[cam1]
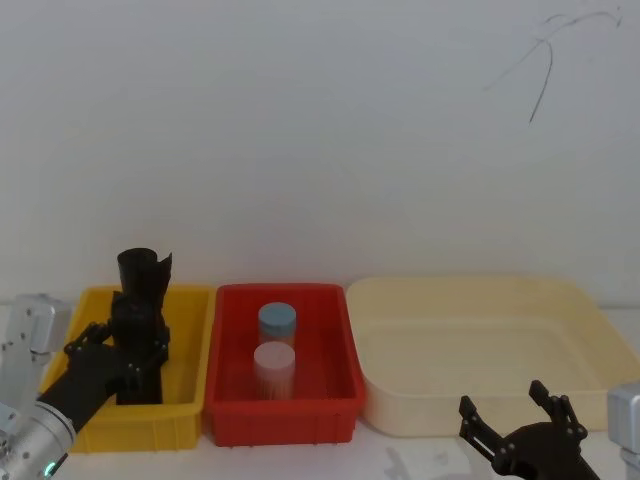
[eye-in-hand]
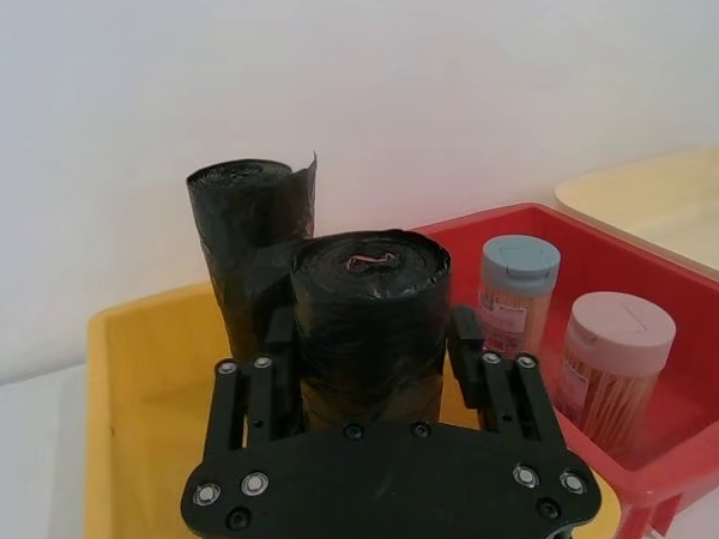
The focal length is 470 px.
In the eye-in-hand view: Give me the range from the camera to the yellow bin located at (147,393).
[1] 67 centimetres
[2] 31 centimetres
2
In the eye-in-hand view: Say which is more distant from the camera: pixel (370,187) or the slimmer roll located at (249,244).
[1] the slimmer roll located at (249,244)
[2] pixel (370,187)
2
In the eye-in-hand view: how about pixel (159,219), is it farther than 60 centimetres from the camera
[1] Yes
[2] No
2
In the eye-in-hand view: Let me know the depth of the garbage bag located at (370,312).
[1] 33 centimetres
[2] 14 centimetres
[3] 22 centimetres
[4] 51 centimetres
2
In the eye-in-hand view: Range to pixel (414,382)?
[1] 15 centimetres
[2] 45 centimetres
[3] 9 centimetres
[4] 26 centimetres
1
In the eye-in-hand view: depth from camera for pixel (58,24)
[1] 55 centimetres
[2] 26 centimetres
2
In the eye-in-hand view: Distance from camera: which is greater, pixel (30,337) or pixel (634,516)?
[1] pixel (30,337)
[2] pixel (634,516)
1
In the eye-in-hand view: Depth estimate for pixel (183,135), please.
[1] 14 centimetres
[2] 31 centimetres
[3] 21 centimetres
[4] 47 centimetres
2
